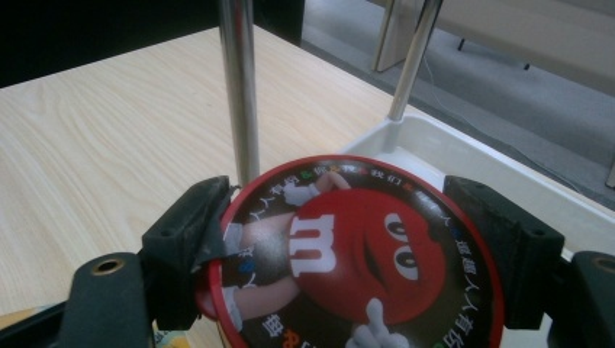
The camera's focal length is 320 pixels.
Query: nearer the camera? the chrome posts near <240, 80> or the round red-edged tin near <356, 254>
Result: The round red-edged tin
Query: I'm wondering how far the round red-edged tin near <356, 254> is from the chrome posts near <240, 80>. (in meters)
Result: About 0.083 m
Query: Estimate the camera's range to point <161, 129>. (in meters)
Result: About 0.352 m
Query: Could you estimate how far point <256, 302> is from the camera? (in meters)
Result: About 0.066 m
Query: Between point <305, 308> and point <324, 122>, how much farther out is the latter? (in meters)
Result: About 0.317 m
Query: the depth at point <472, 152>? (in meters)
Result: About 0.262 m
